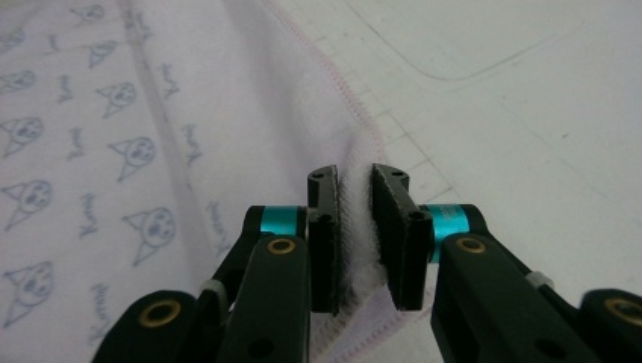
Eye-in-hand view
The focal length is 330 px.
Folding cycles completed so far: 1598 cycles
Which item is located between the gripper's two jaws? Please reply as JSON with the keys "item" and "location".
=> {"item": "cloth", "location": "between the gripper's jaws"}
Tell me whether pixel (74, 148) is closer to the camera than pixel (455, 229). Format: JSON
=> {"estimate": false}
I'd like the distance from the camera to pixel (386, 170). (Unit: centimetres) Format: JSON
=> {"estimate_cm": 10.7}
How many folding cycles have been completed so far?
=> A total of 1598 folding cycles have been completed so far.
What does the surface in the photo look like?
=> It is a flat, whitish surface with some faint lines and marks on it.
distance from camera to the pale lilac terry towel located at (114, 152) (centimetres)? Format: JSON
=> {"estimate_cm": 19.5}
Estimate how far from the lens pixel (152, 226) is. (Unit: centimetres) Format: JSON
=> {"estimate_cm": 16.9}
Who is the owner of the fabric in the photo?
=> The photo does not show who owns the fabric, so this cannot be determined.
